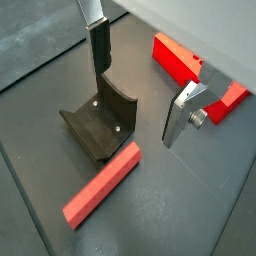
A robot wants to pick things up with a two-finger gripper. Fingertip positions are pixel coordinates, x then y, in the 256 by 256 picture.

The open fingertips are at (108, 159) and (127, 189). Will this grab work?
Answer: Yes

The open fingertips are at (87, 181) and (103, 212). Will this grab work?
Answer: Yes

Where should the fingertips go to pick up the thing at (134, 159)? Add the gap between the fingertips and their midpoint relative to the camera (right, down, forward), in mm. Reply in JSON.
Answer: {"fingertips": [[85, 182], [127, 187]], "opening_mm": 77, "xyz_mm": [-34, 78, 284]}

